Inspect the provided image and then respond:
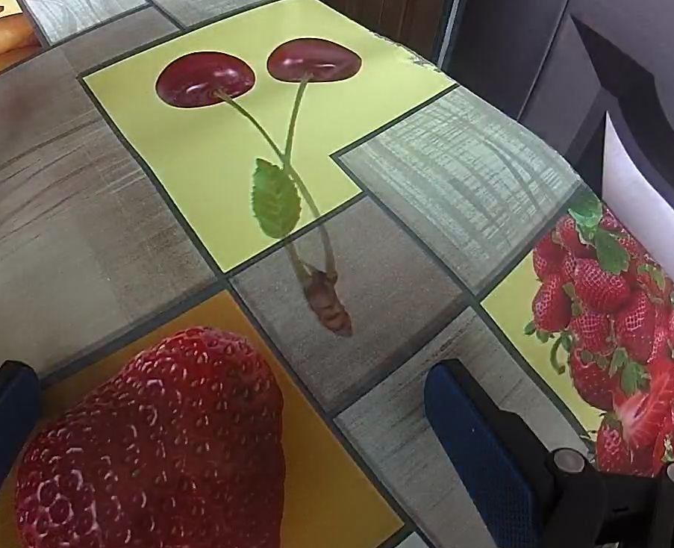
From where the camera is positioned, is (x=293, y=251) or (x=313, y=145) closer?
(x=293, y=251)

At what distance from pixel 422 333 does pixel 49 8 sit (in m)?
0.249

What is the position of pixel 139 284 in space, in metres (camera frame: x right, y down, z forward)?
(-0.054, 0.004, 0.119)

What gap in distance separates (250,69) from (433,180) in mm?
87

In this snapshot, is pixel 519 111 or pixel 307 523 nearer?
pixel 307 523

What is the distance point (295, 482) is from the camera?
0.102m

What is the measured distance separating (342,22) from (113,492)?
0.693ft

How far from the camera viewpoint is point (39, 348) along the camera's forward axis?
0.103m

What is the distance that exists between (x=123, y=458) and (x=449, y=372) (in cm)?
8.0

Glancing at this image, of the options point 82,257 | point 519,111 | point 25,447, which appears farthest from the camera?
point 519,111

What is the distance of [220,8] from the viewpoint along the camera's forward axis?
194mm

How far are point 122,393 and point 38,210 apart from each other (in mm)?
69

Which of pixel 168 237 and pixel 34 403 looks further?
pixel 168 237

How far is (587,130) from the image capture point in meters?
0.383

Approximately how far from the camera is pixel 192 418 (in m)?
0.104

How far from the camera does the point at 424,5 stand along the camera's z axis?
30.2 cm

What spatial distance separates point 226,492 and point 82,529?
0.120 feet

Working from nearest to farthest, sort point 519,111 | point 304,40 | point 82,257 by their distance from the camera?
point 82,257 → point 304,40 → point 519,111

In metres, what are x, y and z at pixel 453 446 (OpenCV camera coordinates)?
(0.029, 0.040, 0.100)

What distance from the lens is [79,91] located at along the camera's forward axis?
15.5cm

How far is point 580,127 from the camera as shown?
1.267 ft

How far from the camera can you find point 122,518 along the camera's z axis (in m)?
0.089

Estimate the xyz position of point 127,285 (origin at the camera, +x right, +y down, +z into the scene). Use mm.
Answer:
(-58, 4, 118)
